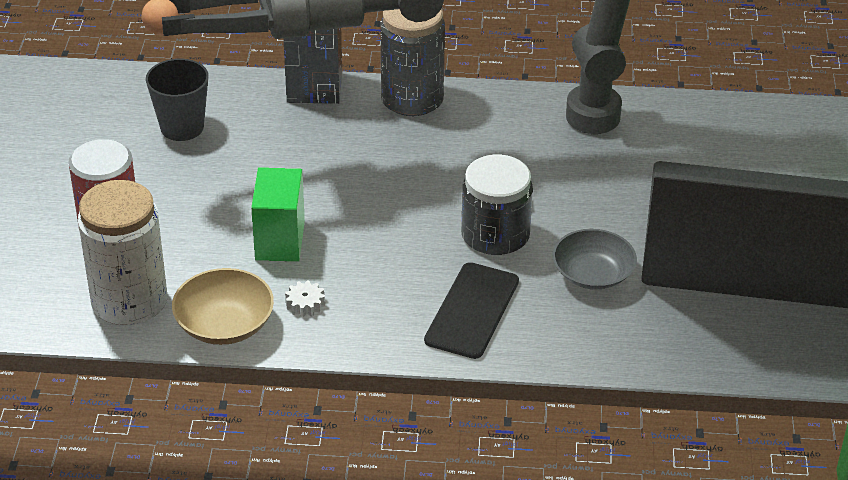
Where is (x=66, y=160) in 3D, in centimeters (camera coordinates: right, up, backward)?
(-45.2, 10.1, -231.0)

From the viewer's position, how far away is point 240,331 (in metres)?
2.081

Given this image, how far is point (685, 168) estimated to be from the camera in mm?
2291

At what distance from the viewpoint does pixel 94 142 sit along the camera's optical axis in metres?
2.164

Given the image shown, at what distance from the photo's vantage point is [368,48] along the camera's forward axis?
3.765 m

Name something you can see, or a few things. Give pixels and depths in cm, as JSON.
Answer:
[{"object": "cup", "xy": [179, 97], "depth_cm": 228.0}, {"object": "jar", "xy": [412, 63], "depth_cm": 231.9}]

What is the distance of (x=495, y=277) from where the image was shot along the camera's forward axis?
2.145m

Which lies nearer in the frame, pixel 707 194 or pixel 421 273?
pixel 707 194

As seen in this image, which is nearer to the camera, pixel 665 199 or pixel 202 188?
pixel 665 199

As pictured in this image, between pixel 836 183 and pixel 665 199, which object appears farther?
pixel 836 183

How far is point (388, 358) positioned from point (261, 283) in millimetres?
174

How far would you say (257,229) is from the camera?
7.024 feet

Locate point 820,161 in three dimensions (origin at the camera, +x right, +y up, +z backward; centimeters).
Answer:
(50.4, 10.0, -232.2)

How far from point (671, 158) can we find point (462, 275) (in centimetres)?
35.4

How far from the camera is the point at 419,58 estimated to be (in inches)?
91.14

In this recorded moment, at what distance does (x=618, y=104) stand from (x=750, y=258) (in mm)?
360

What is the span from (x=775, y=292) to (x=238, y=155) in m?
0.695

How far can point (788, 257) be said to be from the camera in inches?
81.09
